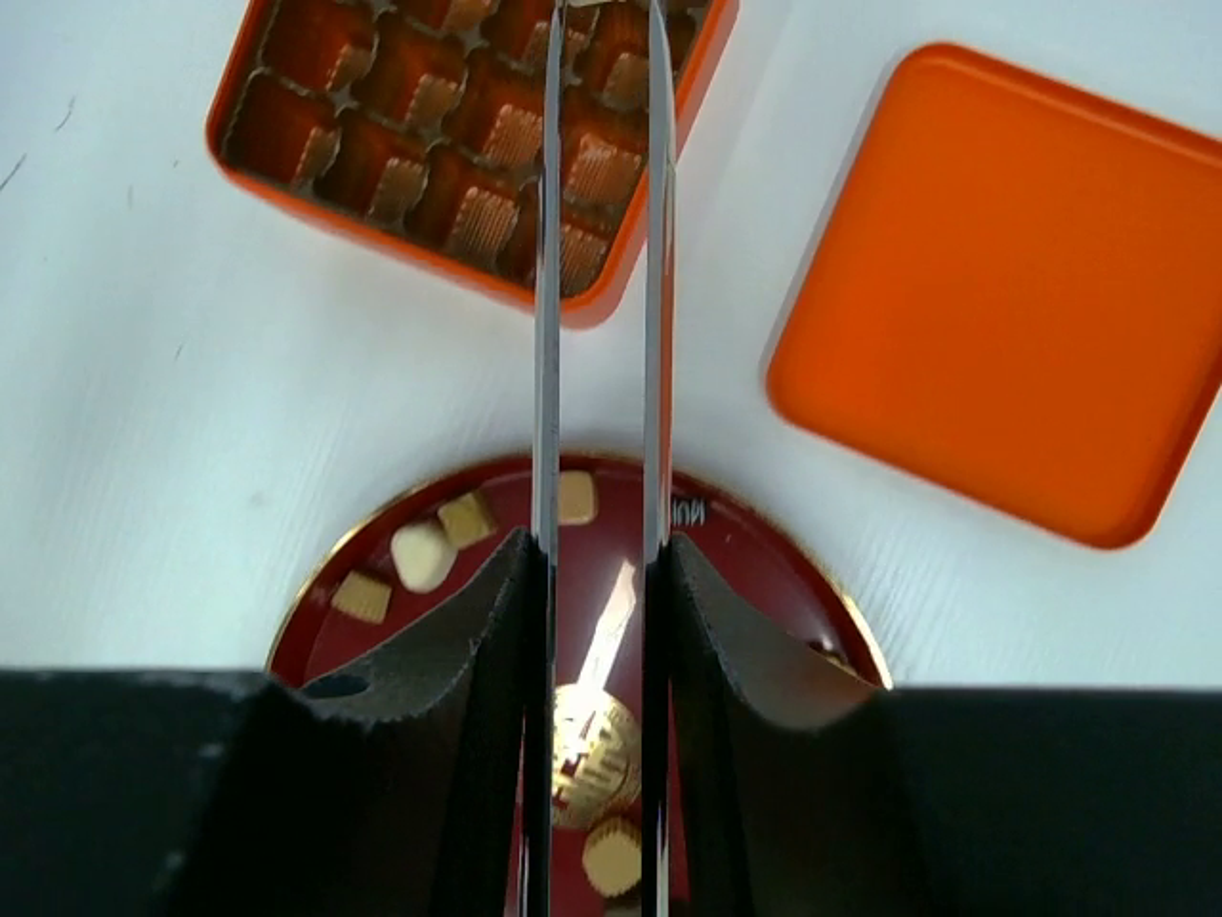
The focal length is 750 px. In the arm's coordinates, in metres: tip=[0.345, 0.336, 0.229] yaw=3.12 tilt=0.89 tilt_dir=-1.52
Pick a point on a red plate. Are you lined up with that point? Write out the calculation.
Red plate: at (757, 558)
Where the gripper would land, going straight down: (648, 502)
Gap right in the picture ≈ 0.051 m
Gap up in the picture ≈ -0.026 m
Picture right, in the arm's axes = (cos(yaw), sin(yaw)) = (cos(3.12), sin(3.12)) = (-1.000, 0.022)
Picture up, in the arm's axes = (-sin(yaw), cos(yaw)) = (-0.022, -1.000)
Move = gap right × picture right + gap up × picture up = 0.051 × (-1.000, 0.022) + (-0.026) × (-0.022, -1.000) = (-0.050, 0.027) m
New position = tip + move = (0.345, 0.336) + (-0.050, 0.027) = (0.295, 0.363) m
Length of the move = √((-0.050)² + 0.027²) = 0.057 m
Lined up (within 0.02 m)? 0.057 ≥ 0.02, so no
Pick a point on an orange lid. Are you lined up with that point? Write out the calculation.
Orange lid: at (1003, 329)
Where the gripper would land, going straight down: (648, 502)
Gap right in the picture ≈ 0.163 m
Gap up in the picture ≈ 0.082 m
Picture right, in the arm's axes = (cos(yaw), sin(yaw)) = (cos(3.12), sin(3.12)) = (-1.000, 0.022)
Picture up, in the arm's axes = (-sin(yaw), cos(yaw)) = (-0.022, -1.000)
Move = gap right × picture right + gap up × picture up = 0.163 × (-1.000, 0.022) + 0.082 × (-0.022, -1.000) = (-0.165, -0.078) m
New position = tip + move = (0.345, 0.336) + (-0.165, -0.078) = (0.180, 0.258) m
Length of the move = √((-0.165)² + (-0.078)²) = 0.183 m
Lined up (within 0.02 m)? 0.183 ≥ 0.02, so no
